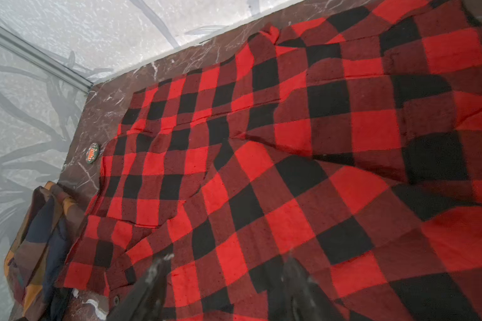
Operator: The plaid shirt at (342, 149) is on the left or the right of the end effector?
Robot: Pretty sure it's right.
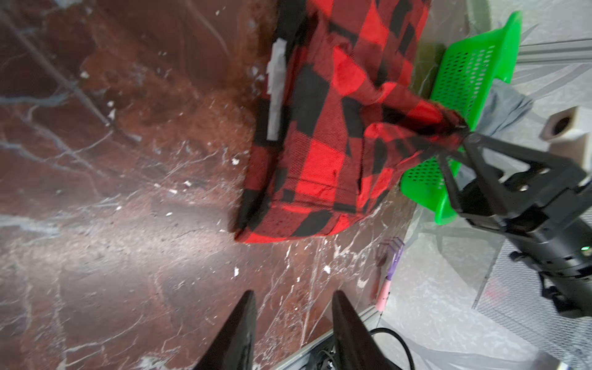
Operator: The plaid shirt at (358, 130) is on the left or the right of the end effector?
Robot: Pretty sure it's right.
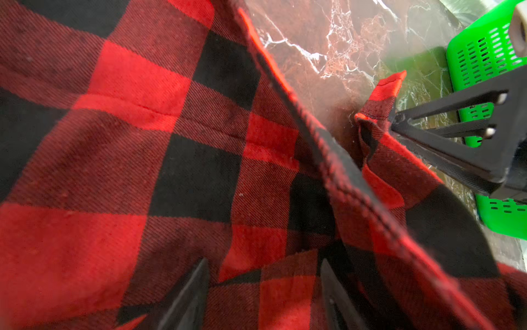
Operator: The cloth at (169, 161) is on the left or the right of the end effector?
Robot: Pretty sure it's left.
